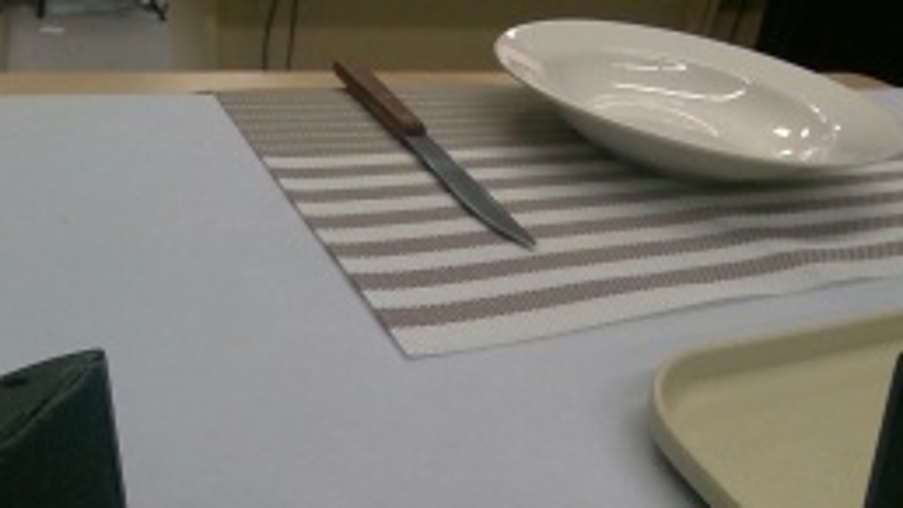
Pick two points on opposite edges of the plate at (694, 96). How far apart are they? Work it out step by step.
Physical size ≈ 19.6 cm
Opposite edges: (499, 57), (893, 155)
Size in pixels = sqrt((893 - 499)^2 + (155 - 57)^2) = 406 px
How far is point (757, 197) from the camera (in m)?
0.375
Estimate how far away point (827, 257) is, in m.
0.332
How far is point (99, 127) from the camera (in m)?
0.338
